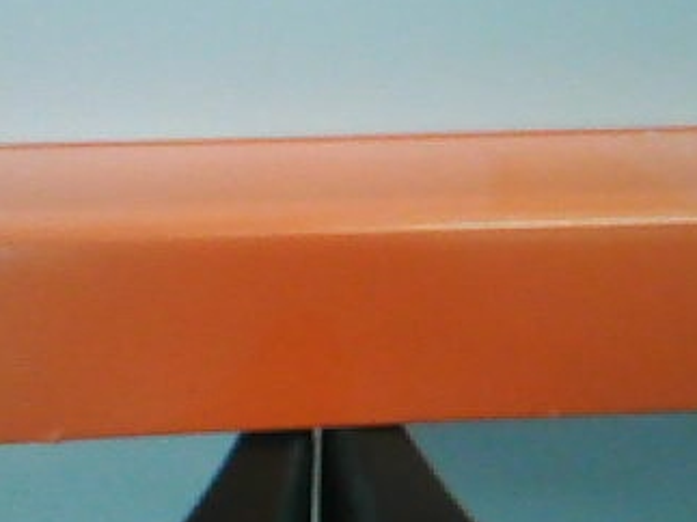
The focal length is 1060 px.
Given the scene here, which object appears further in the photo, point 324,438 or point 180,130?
point 180,130

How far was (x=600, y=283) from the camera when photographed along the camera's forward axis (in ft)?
0.336

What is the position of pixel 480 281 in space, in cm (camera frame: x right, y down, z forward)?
(1.2, 0.2, 10.1)

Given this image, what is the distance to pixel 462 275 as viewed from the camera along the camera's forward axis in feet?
0.331

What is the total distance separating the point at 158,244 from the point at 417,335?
0.085 ft

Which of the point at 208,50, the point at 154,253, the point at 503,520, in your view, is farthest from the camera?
the point at 503,520

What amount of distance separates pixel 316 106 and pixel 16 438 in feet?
0.166

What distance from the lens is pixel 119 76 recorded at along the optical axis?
0.122m

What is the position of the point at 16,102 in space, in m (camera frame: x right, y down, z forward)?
(-0.039, -0.018, 0.122)

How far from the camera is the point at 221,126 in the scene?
126mm

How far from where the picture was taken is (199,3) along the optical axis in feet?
0.388

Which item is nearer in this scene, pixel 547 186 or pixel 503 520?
pixel 547 186

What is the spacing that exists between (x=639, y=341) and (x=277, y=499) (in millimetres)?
39

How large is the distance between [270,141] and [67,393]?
0.132 feet

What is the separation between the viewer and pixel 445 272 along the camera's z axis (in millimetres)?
101

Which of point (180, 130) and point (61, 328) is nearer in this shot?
point (61, 328)

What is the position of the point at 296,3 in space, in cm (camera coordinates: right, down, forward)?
(-0.6, -2.9, 11.9)

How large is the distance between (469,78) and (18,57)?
5.3 cm

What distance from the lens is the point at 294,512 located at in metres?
0.091

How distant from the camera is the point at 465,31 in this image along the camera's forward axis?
0.123 meters

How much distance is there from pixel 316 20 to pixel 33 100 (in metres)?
0.034

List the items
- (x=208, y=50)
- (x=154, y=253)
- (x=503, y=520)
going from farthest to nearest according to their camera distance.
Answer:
1. (x=503, y=520)
2. (x=208, y=50)
3. (x=154, y=253)

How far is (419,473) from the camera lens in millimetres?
96
